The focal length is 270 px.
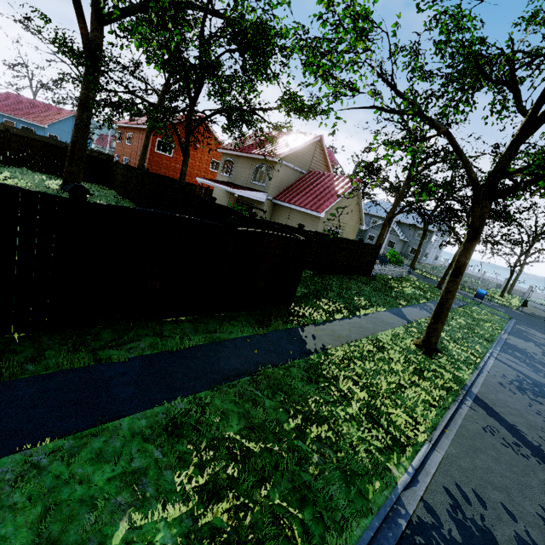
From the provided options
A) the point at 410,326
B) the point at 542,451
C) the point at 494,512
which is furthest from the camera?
the point at 410,326

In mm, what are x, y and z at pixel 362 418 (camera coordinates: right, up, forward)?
(1726, -2805, 5234)

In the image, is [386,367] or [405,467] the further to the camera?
[386,367]

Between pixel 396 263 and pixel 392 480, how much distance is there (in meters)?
23.4

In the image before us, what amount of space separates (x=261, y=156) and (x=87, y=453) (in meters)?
22.3

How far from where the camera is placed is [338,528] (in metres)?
3.31

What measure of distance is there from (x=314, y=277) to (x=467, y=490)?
34.2ft

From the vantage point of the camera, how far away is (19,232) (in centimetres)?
401

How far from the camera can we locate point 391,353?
836cm

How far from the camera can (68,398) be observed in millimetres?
3740

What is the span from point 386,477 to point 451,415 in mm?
3434

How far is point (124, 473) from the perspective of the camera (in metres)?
3.10

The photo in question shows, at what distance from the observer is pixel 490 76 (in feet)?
28.3

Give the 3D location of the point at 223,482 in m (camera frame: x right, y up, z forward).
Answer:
(-0.58, -2.48, 3.22)

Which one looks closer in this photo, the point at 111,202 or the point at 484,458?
the point at 484,458

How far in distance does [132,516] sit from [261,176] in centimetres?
2560

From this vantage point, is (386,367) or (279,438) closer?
(279,438)

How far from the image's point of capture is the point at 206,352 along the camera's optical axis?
5648 mm

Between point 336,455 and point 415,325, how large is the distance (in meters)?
9.25

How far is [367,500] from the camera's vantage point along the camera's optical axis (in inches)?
148

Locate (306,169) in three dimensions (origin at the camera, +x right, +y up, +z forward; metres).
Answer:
(3.07, 9.21, 24.27)

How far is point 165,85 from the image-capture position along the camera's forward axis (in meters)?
26.1

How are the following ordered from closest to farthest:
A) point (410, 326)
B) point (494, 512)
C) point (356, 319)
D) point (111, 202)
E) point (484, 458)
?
point (494, 512) → point (484, 458) → point (356, 319) → point (410, 326) → point (111, 202)
